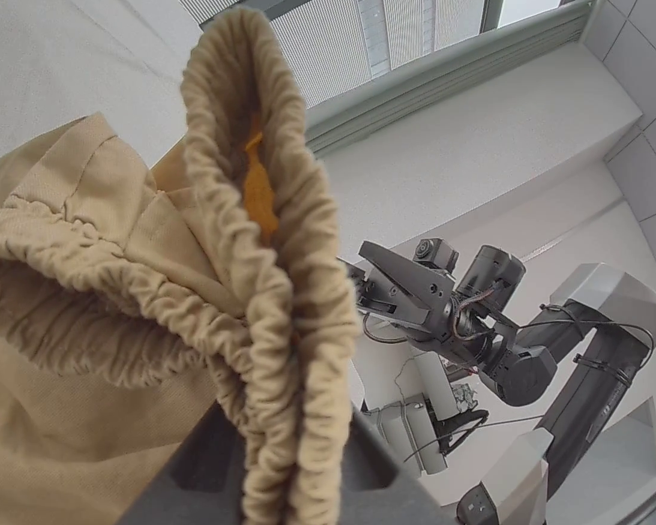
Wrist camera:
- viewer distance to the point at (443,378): 2.17 m
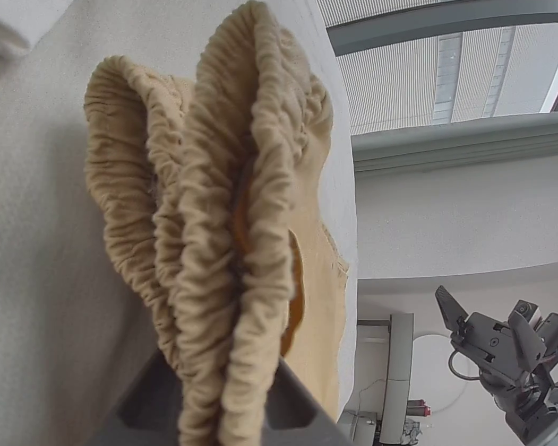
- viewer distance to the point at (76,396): 0.06 m
